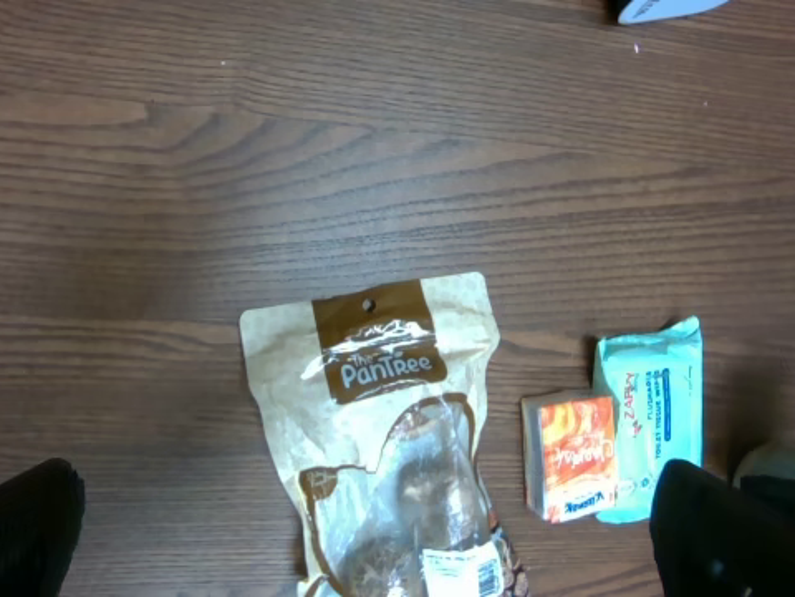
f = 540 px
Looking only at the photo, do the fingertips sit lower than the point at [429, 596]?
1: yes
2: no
2: no
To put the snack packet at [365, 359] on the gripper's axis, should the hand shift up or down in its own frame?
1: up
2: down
2: down
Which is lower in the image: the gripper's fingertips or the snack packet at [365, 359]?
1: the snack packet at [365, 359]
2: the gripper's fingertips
2: the gripper's fingertips
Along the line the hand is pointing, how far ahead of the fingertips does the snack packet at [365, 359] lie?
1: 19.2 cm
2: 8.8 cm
1: 19.2 cm
